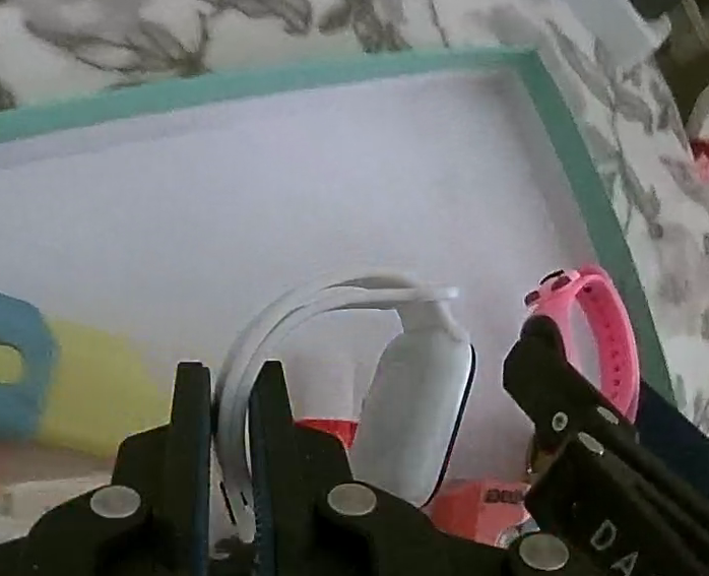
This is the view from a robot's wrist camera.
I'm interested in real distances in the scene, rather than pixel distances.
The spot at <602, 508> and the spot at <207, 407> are 77 mm apart.
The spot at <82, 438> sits 151 mm from the camera.
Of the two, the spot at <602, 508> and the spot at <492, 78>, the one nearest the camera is the spot at <602, 508>.
